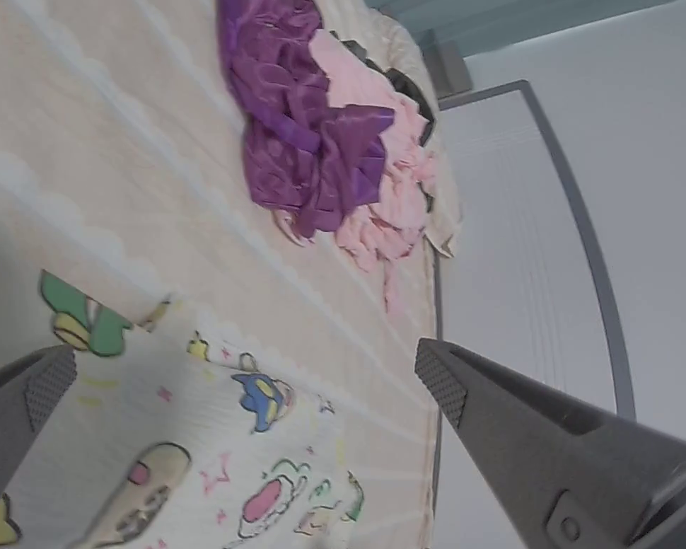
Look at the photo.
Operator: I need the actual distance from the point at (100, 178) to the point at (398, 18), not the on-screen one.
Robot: I'd say 161.3 centimetres.
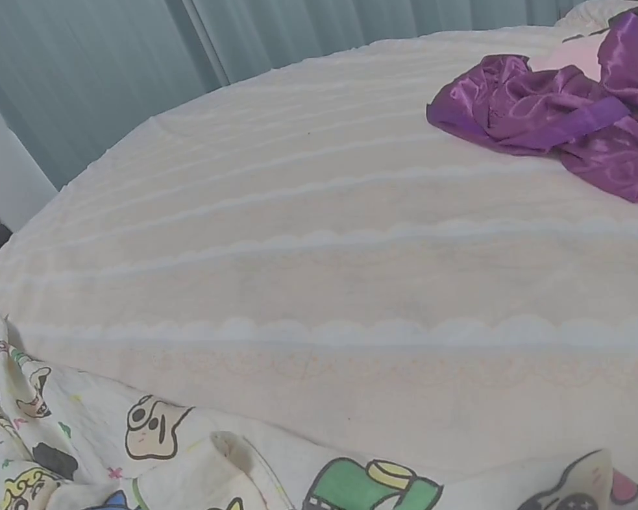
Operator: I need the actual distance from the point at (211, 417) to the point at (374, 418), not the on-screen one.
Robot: I'd say 6.9 centimetres.
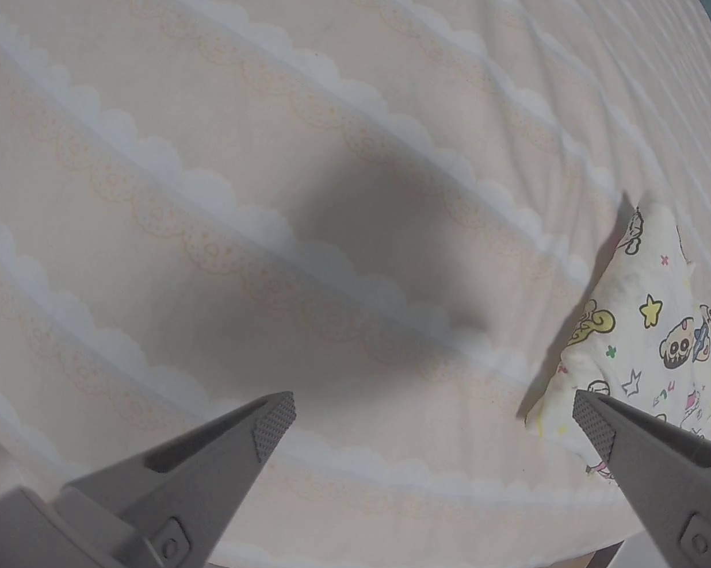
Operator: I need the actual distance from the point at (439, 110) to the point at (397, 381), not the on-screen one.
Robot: I'd say 13.9 centimetres.
